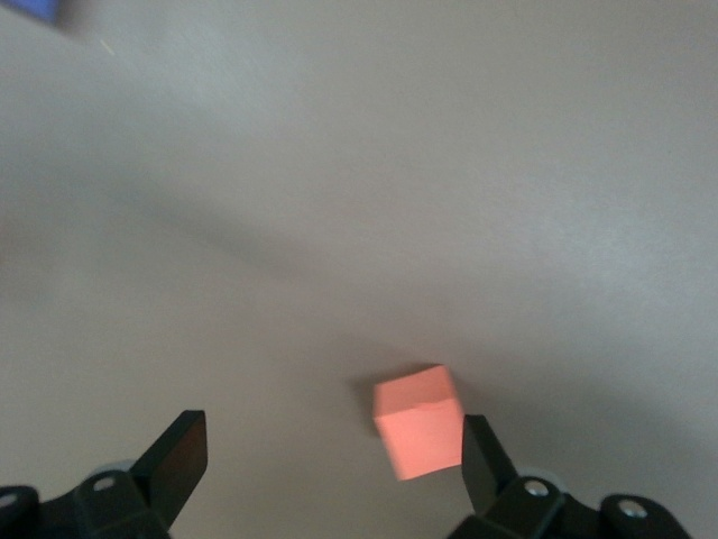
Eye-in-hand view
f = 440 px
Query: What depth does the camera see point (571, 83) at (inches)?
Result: 13.1 inches
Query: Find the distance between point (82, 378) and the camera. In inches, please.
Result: 15.8 inches
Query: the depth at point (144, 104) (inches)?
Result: 13.8 inches
